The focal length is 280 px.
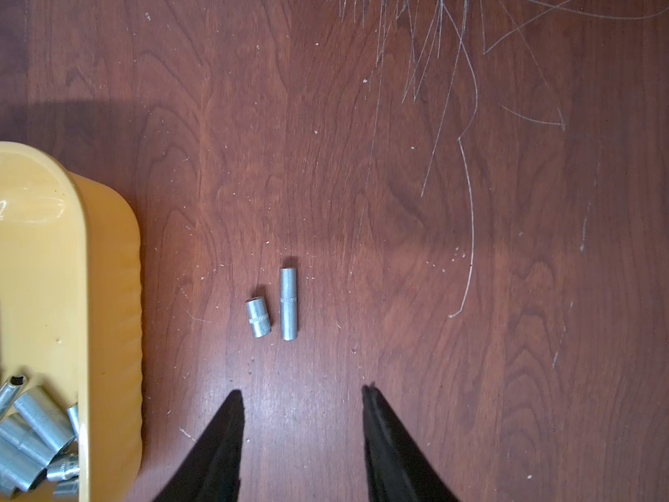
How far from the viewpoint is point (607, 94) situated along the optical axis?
0.646 feet

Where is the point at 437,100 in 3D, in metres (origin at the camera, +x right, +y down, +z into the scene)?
(0.068, -0.095, 0.196)

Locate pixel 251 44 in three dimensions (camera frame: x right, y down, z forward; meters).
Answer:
(-0.060, -0.139, 0.196)

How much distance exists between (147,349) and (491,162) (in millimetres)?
275

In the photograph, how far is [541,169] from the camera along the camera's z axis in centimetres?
19.8

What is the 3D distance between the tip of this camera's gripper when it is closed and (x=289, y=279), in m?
0.10

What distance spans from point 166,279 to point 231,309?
0.176 ft

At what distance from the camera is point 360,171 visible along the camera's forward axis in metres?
0.20

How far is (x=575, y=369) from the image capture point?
7.94 inches

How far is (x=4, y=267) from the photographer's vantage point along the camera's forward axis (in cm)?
19.4

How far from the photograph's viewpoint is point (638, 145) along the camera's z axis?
0.20 m

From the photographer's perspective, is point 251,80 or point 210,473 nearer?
point 210,473

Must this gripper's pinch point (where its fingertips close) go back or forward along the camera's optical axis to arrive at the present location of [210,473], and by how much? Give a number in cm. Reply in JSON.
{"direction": "back", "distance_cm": 3.4}

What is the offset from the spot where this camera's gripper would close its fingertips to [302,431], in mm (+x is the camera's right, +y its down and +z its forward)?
(-16, 71, 106)

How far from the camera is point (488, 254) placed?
19.9cm

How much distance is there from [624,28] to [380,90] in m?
0.15

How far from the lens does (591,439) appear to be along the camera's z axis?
20.3cm

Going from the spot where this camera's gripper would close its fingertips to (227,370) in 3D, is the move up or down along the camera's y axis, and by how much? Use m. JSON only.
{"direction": "down", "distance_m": 0.032}

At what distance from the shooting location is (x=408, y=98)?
0.644 feet

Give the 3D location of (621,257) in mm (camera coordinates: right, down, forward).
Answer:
(184, 4, 200)

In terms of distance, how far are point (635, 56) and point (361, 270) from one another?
21.5cm

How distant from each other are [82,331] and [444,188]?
0.23 m

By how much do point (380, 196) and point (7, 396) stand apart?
0.31 metres
